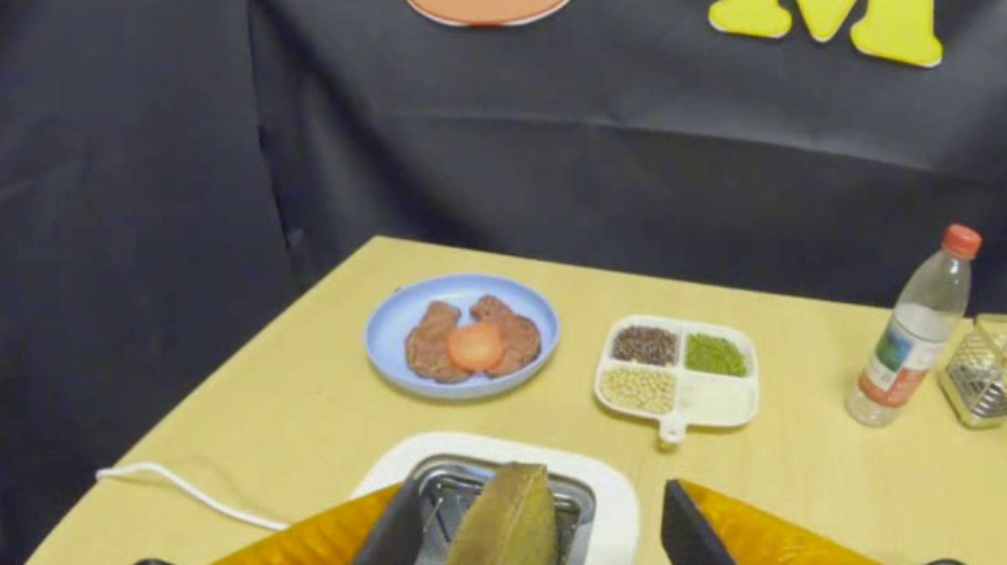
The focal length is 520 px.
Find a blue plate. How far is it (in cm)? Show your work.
Pixel: (458, 288)
Opposite edges: (365, 337), (558, 337)
Size in pixels = 558 − 365 = 193 px
Physical size ≈ 20.9 cm
Distance = focal length × physical size / size in pixels = 520 × 20.9 / 193 = 56.3 cm
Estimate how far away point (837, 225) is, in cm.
71.2
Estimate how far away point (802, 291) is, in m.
0.772
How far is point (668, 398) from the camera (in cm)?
46.5
